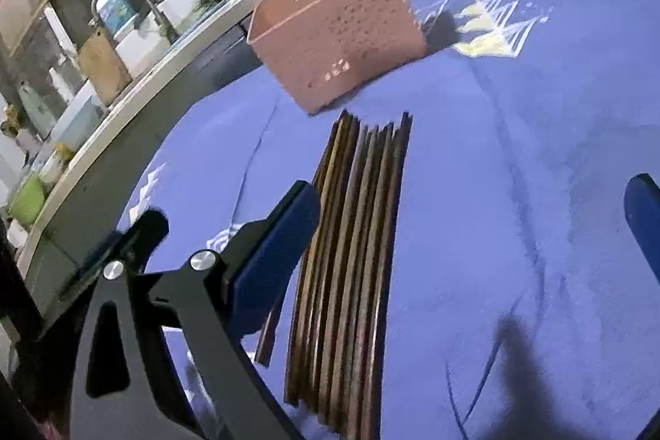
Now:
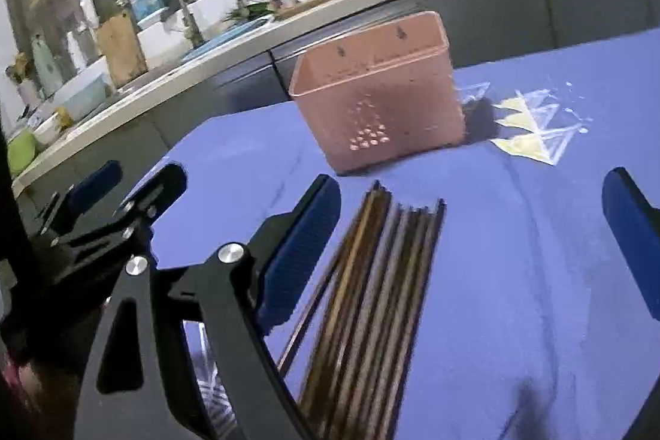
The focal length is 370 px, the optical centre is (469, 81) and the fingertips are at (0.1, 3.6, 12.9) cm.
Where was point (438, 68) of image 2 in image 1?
out of view
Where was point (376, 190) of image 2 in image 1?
[343, 119]
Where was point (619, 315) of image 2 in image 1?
[606, 197]
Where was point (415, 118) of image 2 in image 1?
[373, 39]
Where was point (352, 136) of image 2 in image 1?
[315, 72]
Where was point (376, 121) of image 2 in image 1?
[335, 51]
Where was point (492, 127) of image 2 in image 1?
[454, 36]
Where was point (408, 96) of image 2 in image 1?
[362, 18]
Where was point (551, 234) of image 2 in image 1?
[521, 126]
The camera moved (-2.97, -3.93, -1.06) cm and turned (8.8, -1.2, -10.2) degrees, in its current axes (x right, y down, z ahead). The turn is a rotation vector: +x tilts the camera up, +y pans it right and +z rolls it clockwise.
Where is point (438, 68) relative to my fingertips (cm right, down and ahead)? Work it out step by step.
In image 1: out of view, so can't triangulate
Depth ≈ 34.6 cm
Right of the camera = (x − centre x) × depth / focal length = (438 − 469) × 34.6 / 370 = -2.9 cm
Down from the camera = (y − centre y) × depth / focal length = (68 − 81) × 34.6 / 370 = -1.2 cm
Offset = (right, down, depth) − fingertips = (-2.9, -1.2, 34.6) − (0.1, 3.6, 12.9) = (-3.0, -4.8, 21.7) cm
Is that point where the fingertips would close? no
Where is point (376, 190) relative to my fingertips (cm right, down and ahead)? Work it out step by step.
In image 1: (343, 119)
Lens distortion: small
With the camera's turn undone = (343, 119) rotated by (-8.8, 1.2, 10.2) degrees = (339, 154)
Disparity in x = 339 − 376 = -37 px
Pixels from centre = 339 − 469 = -130 px
Depth = (focal length × move right − pixels from centre × move ahead) / disparity = (370 × (-2.97) − (-130) × (-1.06)) / (-37) = (-1098.9 − 137.8) / (-37) = -1236.7 / (-37) = 33.4 cm
Right of the camera ≈ -8.9 cm
Down from the camera ≈ 10.4 cm
Offset = (right, down, depth) − fingertips = (-8.9, 10.4, 33.4) − (0.1, 3.6, 12.9) = (-9.0, 6.8, 20.5) cm
Is that point where the fingertips would close? no
